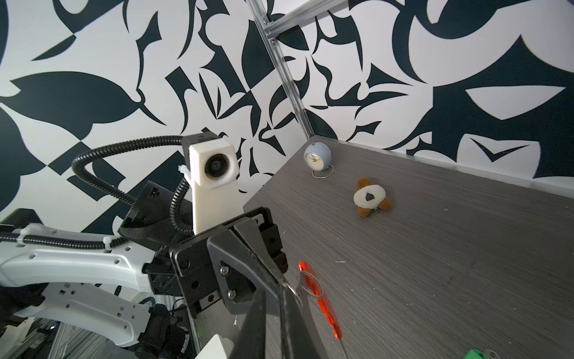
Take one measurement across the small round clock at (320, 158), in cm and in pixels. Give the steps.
Physical span ≈ 8.3 cm
Endpoints: (308, 165), (331, 154)
Span in the image = √((331 − 308)² + (165 − 154)²) = 25 px
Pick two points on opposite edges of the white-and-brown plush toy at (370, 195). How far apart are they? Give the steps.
Physical span ≈ 9.0 cm
Endpoints: (365, 177), (375, 209)
Span in the image = √((375 − 365)² + (209 − 177)²) = 34 px
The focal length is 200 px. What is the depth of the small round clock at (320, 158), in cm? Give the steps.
Distance = focal length × physical span ÷ span in the image = 200 × 8.3 ÷ 25 = 66.4 cm
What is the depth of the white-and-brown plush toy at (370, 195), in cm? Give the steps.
Distance = focal length × physical span ÷ span in the image = 200 × 9.0 ÷ 34 = 52.9 cm
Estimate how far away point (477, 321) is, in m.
0.307
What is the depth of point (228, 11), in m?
0.634
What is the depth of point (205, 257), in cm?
16.8
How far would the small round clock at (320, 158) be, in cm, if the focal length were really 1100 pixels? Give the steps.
Distance = focal length × physical span ÷ span in the image = 1100 × 8.3 ÷ 25 = 365.2 cm
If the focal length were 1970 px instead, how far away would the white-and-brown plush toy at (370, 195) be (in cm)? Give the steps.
Distance = focal length × physical span ÷ span in the image = 1970 × 9.0 ÷ 34 = 521.5 cm
